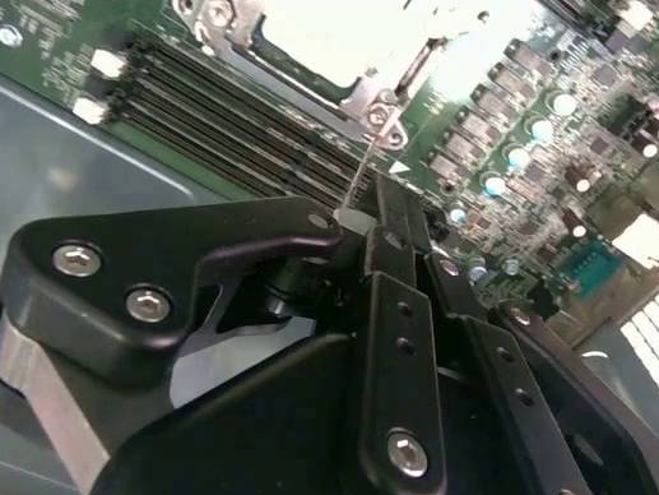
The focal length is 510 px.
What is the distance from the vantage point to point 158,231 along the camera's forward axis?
0.281ft

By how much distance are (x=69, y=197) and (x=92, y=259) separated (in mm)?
169

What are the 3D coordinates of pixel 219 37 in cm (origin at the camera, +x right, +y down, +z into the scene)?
(-4.2, -8.0, 19.1)

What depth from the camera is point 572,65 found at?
0.627 ft

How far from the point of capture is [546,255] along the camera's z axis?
235mm

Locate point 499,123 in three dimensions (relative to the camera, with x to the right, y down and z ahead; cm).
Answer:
(7.0, -5.1, 20.4)

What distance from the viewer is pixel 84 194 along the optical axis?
220 mm

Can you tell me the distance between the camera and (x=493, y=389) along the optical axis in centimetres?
8.3

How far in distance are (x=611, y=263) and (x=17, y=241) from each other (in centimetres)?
23.0

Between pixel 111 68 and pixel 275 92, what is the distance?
0.06 m

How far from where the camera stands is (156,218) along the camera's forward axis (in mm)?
89

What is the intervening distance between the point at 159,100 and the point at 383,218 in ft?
0.39

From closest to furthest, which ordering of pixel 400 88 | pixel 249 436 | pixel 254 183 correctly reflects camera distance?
pixel 249 436
pixel 400 88
pixel 254 183

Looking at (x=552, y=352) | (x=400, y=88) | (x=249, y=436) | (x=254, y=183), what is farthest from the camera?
(x=254, y=183)

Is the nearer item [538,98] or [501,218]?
[538,98]

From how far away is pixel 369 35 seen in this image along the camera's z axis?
183 mm

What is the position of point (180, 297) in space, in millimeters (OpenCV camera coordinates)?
(-22, 7, 75)

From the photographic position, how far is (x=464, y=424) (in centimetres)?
8.1

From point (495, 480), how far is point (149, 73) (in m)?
0.19

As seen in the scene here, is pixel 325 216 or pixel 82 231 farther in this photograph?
pixel 325 216

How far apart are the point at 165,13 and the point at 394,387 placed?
0.17 meters

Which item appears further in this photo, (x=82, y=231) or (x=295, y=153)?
(x=295, y=153)

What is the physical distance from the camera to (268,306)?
4.33 inches
